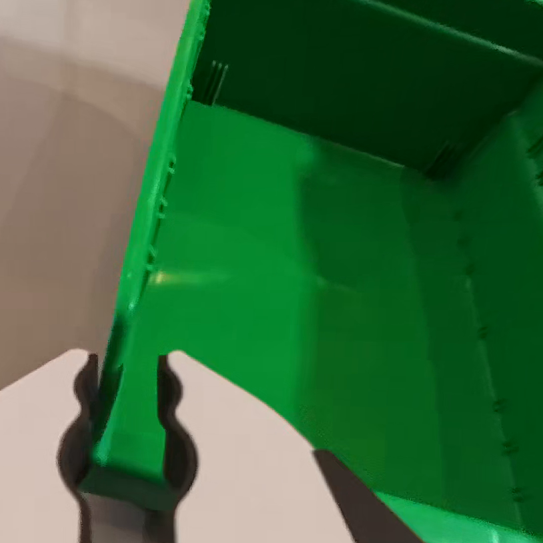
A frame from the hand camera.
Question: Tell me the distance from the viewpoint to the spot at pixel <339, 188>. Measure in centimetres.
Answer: 36.9 centimetres.

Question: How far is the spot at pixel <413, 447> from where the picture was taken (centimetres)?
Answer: 25.6 centimetres.

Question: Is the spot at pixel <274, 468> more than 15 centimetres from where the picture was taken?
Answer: No.

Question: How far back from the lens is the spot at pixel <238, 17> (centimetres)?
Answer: 34.5 centimetres.

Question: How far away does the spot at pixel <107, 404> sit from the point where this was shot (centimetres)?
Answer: 13.3 centimetres.

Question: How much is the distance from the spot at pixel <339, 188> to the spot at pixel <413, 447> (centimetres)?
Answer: 17.2 centimetres.

